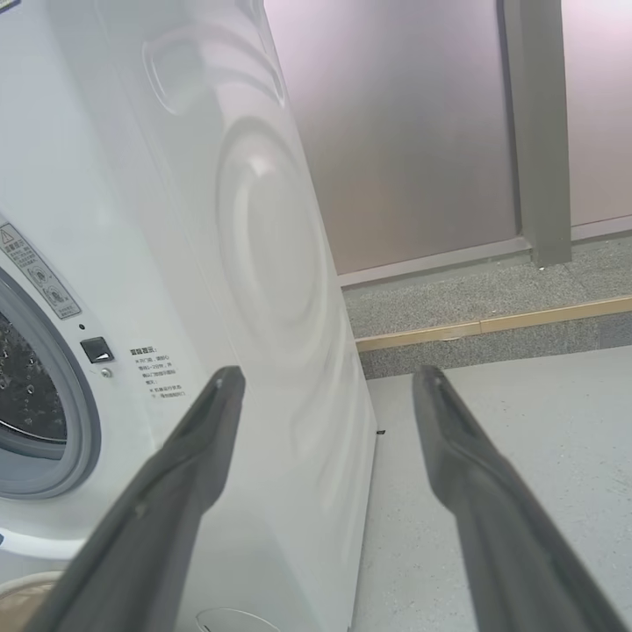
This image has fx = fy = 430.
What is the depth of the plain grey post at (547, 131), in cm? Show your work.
Physical span ~ 11.6 cm
Endpoints: (515, 133), (566, 130)
Span in pixels = sqrt((566 - 515)**2 + (133 - 130)**2) = 51 px
Depth = focal length * physical span / span in pixels = 430 * 11.6 / 51 = 97.8 cm
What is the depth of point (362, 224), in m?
1.316
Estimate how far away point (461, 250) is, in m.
1.279
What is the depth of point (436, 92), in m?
1.129
